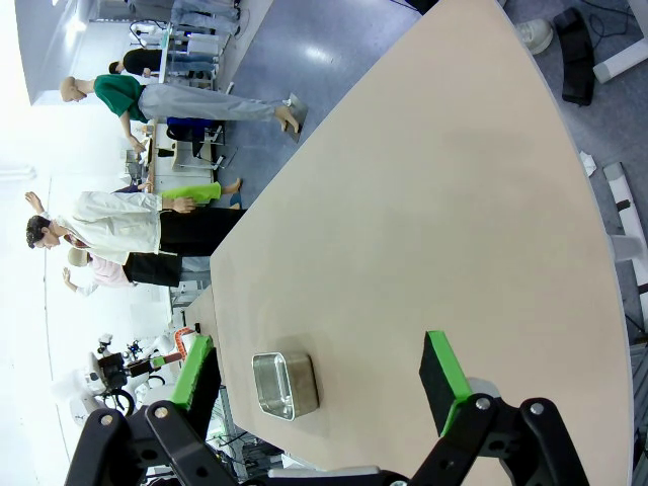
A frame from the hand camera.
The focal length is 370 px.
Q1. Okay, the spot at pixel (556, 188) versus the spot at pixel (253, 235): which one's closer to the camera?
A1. the spot at pixel (556, 188)

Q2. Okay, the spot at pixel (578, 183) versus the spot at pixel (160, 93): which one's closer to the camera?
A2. the spot at pixel (578, 183)

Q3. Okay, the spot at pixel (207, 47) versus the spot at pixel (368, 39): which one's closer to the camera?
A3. the spot at pixel (368, 39)

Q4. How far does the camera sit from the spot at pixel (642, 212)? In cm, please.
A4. 76 cm

